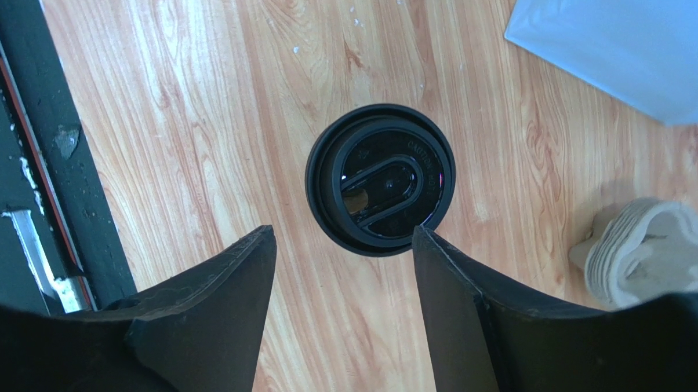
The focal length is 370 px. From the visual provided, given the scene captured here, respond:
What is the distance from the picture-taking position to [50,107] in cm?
26.8

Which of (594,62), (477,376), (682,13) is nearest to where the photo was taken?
(477,376)

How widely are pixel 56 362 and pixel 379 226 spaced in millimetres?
173

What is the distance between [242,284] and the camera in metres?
0.103

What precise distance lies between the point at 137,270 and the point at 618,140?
45.3cm

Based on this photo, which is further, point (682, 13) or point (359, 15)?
point (359, 15)

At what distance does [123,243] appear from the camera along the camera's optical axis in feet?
0.903

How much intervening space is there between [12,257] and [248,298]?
25.3 cm

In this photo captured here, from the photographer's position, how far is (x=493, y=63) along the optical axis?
1.076 ft

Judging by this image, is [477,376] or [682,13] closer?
[477,376]

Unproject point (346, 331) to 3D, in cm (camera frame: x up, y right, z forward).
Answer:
(-11.9, -0.2, 32.8)

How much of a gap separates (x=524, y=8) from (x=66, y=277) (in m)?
0.412

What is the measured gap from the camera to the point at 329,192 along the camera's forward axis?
7.87 inches

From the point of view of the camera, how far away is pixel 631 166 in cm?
38.0

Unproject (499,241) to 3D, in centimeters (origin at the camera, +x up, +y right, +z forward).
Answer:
(-4.3, 14.2, 35.3)

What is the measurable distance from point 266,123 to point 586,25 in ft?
0.802

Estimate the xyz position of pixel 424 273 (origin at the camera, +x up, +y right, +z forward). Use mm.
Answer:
(-26, 26, 128)

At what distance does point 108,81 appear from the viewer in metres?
0.259

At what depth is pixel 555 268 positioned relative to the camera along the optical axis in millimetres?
373

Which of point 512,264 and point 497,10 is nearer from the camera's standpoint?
point 497,10

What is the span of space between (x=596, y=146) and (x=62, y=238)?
18.50 inches

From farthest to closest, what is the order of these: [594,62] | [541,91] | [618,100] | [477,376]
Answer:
[618,100] > [541,91] > [594,62] > [477,376]

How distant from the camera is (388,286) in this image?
0.332 meters
